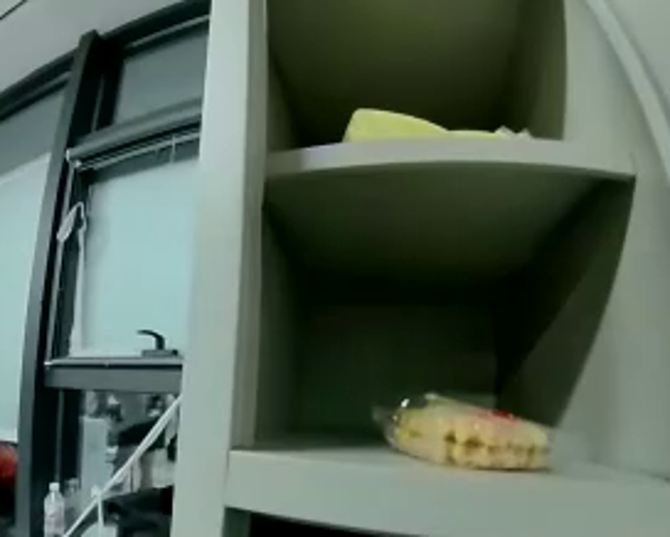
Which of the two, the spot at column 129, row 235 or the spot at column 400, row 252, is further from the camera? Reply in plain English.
The spot at column 129, row 235 is further.
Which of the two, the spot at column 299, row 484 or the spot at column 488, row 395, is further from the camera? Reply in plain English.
The spot at column 488, row 395 is further.
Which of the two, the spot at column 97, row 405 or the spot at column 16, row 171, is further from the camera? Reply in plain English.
The spot at column 16, row 171 is further.
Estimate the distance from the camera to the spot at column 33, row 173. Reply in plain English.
I'd estimate 51.7 inches.
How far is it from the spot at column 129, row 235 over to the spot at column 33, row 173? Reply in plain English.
~27.5 inches
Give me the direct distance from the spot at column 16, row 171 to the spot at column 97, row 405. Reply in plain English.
46.9 inches
